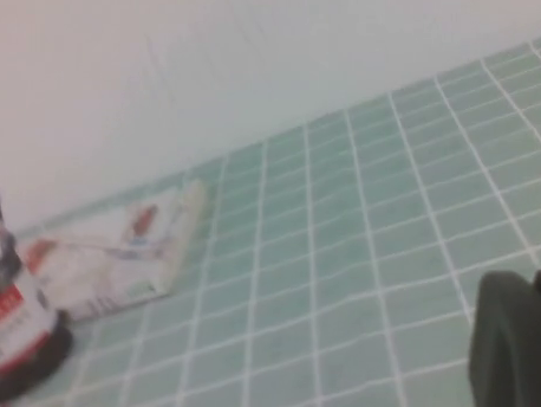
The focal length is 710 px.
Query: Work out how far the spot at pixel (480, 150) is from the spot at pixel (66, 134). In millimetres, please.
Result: Around 480 millimeters.
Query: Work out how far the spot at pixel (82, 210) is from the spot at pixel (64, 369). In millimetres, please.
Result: Around 337 millimeters.
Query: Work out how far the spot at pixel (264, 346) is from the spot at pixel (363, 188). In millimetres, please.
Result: Around 189 millimeters.
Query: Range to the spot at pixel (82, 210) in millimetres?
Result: Close to 861 millimeters.
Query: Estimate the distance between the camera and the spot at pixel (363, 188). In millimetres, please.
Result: Somewhere near 606 millimeters.
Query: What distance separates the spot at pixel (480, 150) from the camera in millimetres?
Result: Depth: 580 millimeters.
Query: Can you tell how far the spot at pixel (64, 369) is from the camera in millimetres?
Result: Close to 555 millimeters.
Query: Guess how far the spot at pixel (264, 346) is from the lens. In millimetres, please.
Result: About 474 millimeters.
